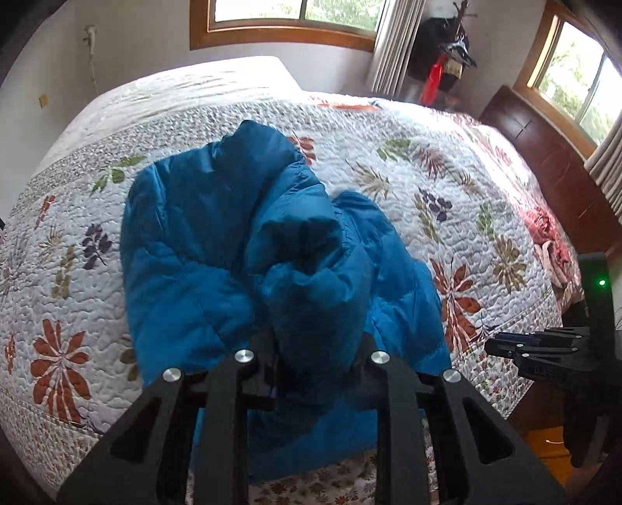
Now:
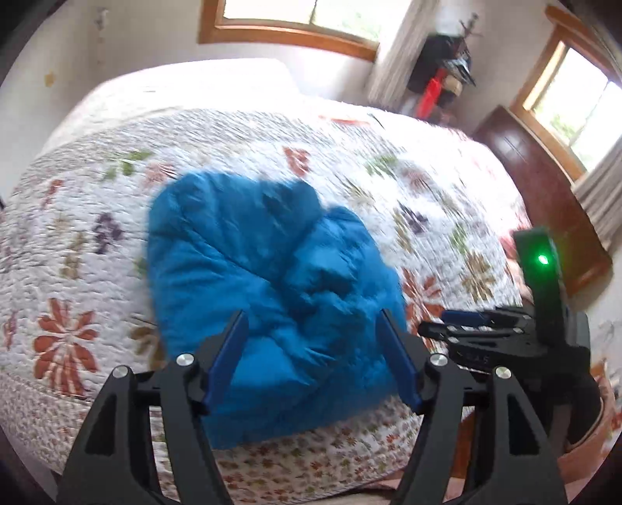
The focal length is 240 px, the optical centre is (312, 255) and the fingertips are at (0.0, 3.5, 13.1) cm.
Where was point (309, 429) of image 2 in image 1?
[332, 460]
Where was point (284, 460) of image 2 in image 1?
[303, 497]
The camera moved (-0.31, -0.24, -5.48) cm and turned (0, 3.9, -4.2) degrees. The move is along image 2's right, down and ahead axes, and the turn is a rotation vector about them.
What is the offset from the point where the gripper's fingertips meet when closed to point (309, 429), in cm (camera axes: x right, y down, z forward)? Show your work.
In image 1: (332, 460)
Lens distortion: too large to triangulate
Depth by eye ≈ 19.4 cm
Right of the camera ≈ -0.3 cm
Down from the camera ≈ 17.4 cm
From the fingertips = (right, down, depth) − fingertips = (-0.3, 17.4, 19.4) − (0.0, 3.5, 13.1) = (-0.3, 13.9, 6.3) cm
Is that point where the fingertips would close? no
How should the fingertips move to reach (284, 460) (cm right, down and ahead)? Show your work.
In image 1: (303, 497)
Lens distortion: too large to triangulate
Depth by eye ≈ 18.5 cm
Right of the camera ≈ -3.0 cm
Down from the camera ≈ 22.0 cm
From the fingertips = (right, down, depth) − fingertips = (-3.0, 22.0, 18.5) − (0.0, 3.5, 13.1) = (-3.0, 18.5, 5.4) cm
Is that point where the fingertips would close? no
